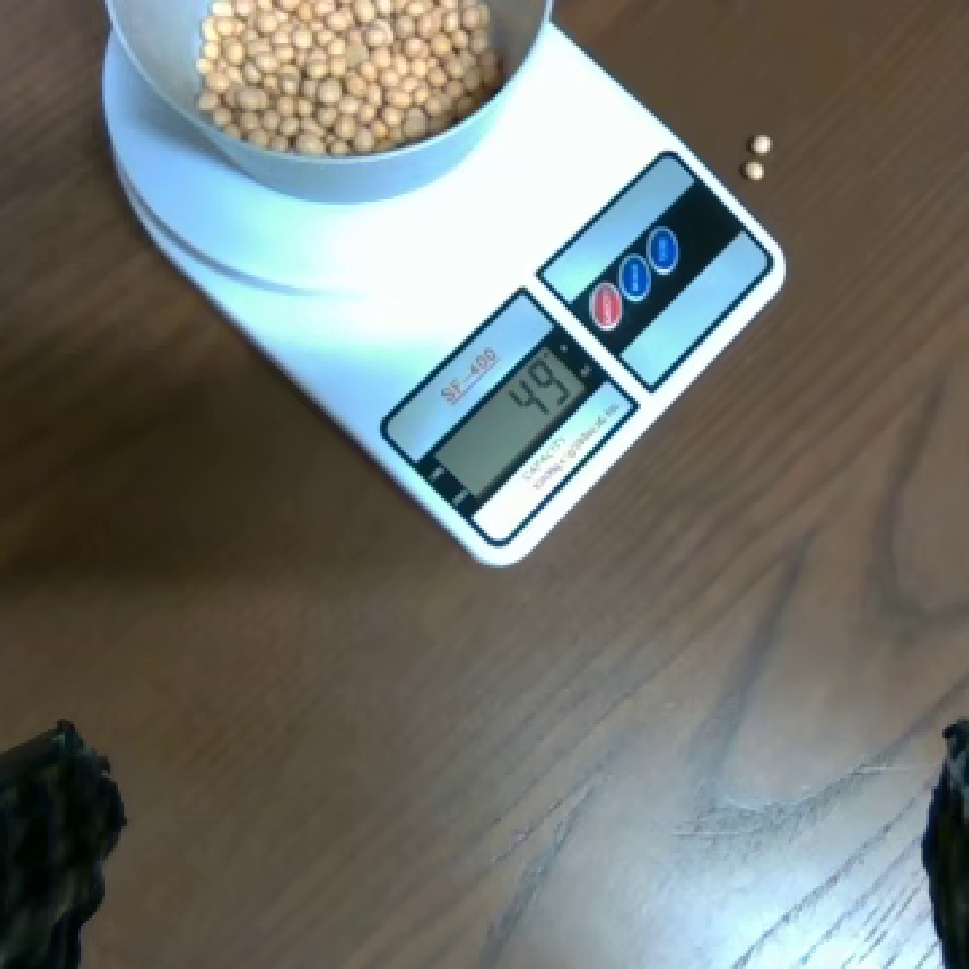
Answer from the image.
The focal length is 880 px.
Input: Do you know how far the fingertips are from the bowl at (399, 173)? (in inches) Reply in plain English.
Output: The bowl is located 7.4 inches from the end effector's fingertips.
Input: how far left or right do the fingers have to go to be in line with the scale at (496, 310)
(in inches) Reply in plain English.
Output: The horizontal offset in the image from the tool tip to the scale is 0.4 inches left.
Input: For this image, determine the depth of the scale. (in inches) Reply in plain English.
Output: Seen from the camera, the scale lies at a depth of 11.2 inches.
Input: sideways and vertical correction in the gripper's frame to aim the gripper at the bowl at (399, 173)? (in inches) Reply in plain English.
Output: In the tool frame, pointing the fingers straight at the bowl at (399, 173) calls for a shift of 1.4 inches left and 1.7 inches up.
